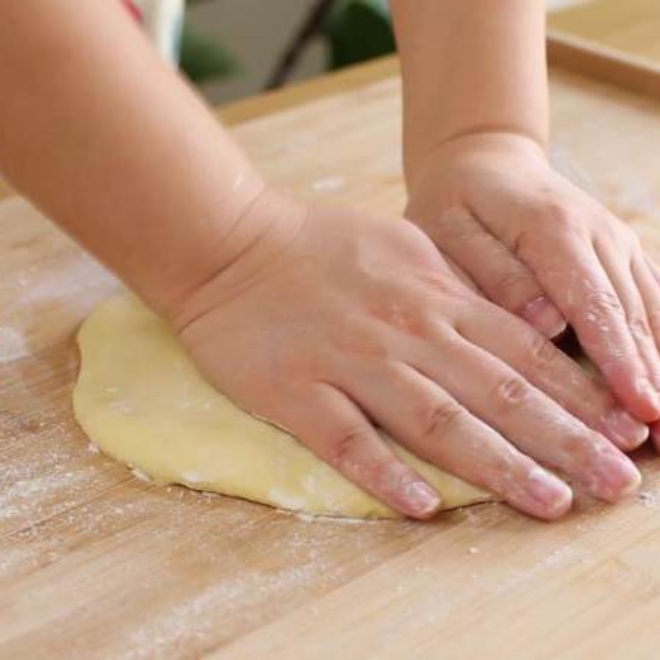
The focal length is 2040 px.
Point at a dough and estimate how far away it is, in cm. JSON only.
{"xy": [206, 424], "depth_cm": 74.4}
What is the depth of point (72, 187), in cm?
72.7
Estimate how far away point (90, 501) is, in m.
0.71
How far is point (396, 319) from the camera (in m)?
0.74
